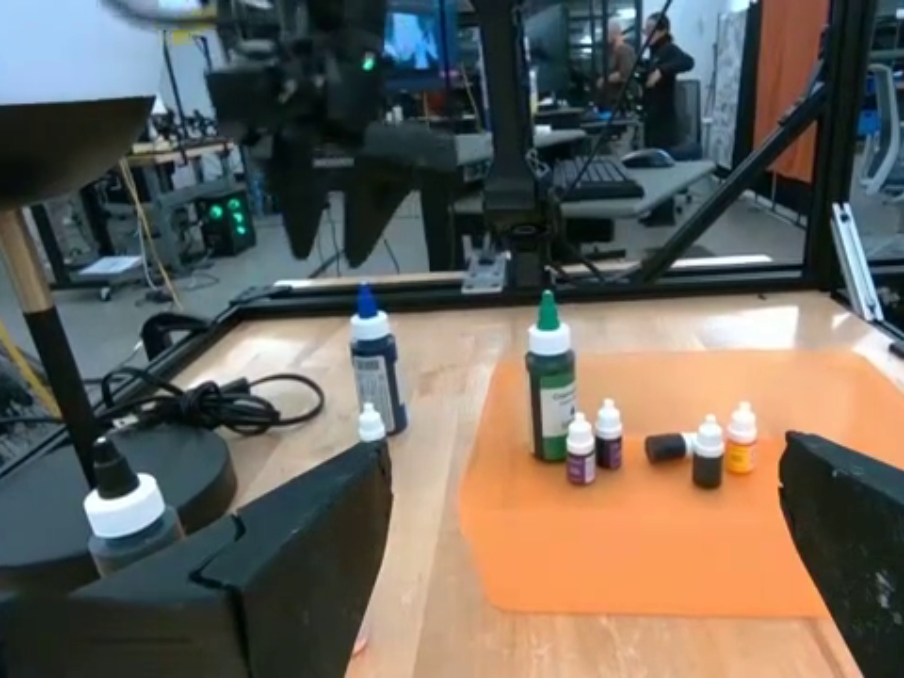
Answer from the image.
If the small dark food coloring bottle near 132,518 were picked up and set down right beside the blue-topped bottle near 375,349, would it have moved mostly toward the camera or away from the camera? away from the camera
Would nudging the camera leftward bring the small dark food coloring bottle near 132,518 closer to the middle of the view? yes
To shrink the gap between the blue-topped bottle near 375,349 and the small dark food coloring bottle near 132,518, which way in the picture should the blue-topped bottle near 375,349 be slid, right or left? left
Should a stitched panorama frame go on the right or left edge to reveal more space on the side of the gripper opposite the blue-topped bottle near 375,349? right
